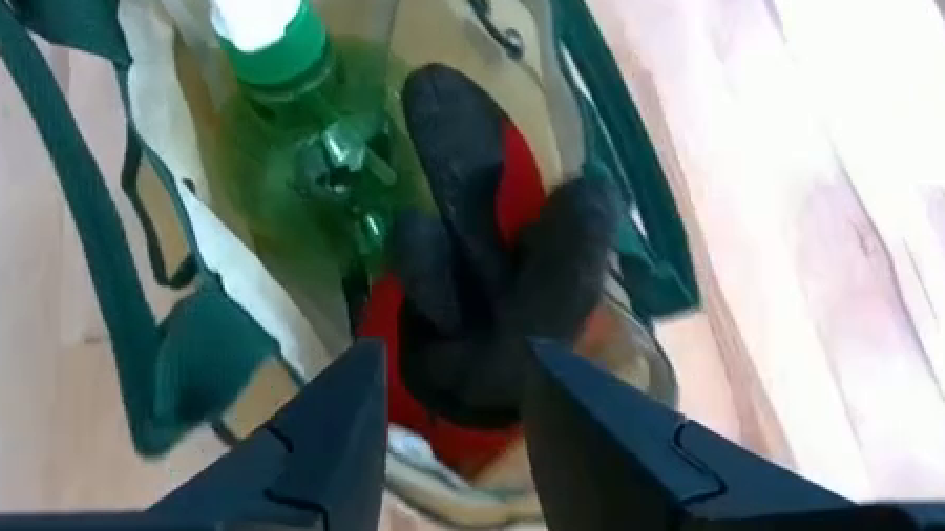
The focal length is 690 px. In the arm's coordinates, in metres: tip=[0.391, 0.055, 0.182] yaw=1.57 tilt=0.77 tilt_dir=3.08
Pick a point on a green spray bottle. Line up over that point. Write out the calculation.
Green spray bottle: at (284, 82)
Going straight down, the gripper lands at: (401, 482)
Error right in the image ≈ -0.043 m
Error up in the image ≈ 0.103 m
Image right, in the arm's axes = (cos(yaw), sin(yaw)) = (cos(1.57), sin(1.57)) = (0.001, 1.000)
Image up, in the arm's axes = (-sin(yaw), cos(yaw)) = (-1.000, 0.001)
Move = error right × image right + error up × image up = -0.043 × (0.001, 1.000) + 0.103 × (-1.000, 0.001) = (-0.103, -0.043) m
Goal = tip + move = (0.391, 0.055) + (-0.103, -0.043) = (0.288, 0.012) m
Length of the move = √((-0.103)² + (-0.043)²) = 0.112 m
Lined up before moving (within 0.02 m)? 0.112 ≥ 0.02, so no
